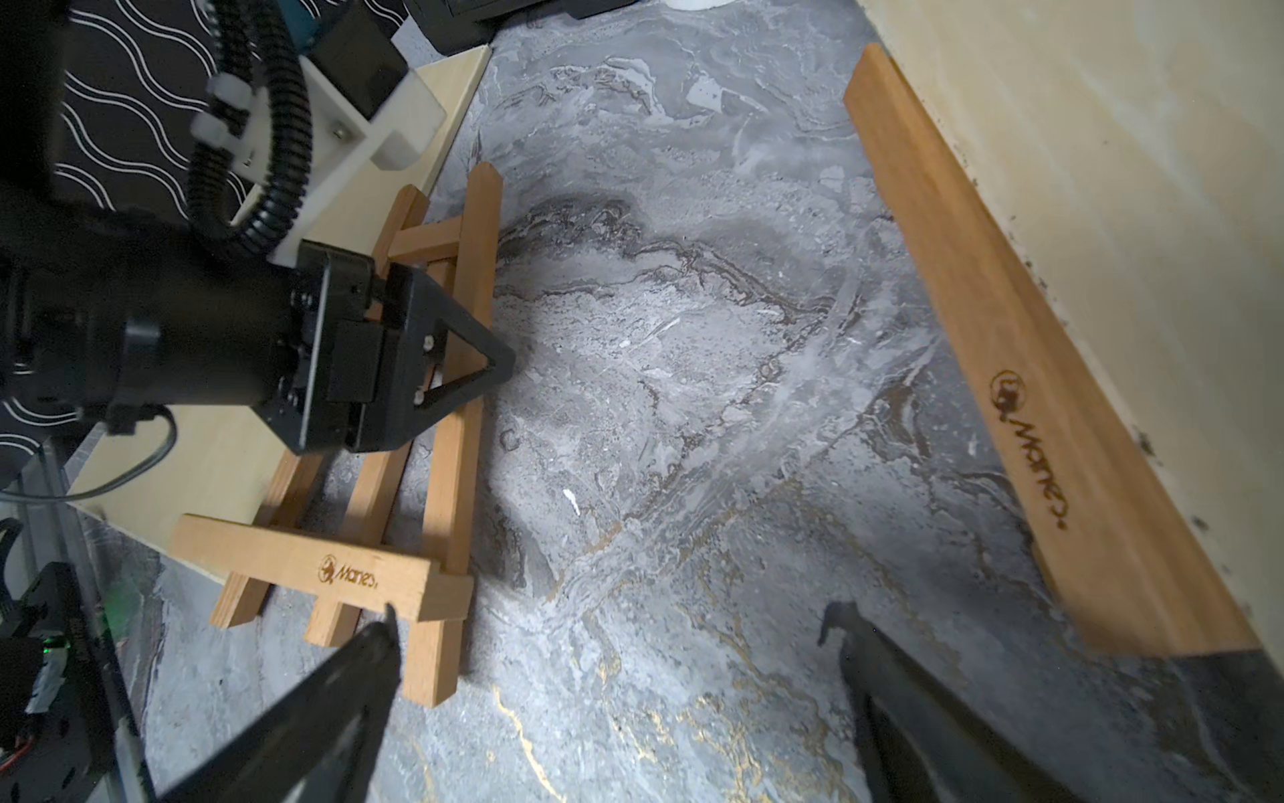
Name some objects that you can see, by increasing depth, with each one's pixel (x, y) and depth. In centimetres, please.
- light wooden board: [1125, 565], 9.9 cm
- light wooden board: [433, 650], 18.1 cm
- light wooden board: [370, 579], 18.2 cm
- wooden easel: [348, 571], 18.9 cm
- light wooden board: [332, 622], 21.4 cm
- light wooden board: [242, 597], 24.4 cm
- light wooden board: [223, 463], 32.7 cm

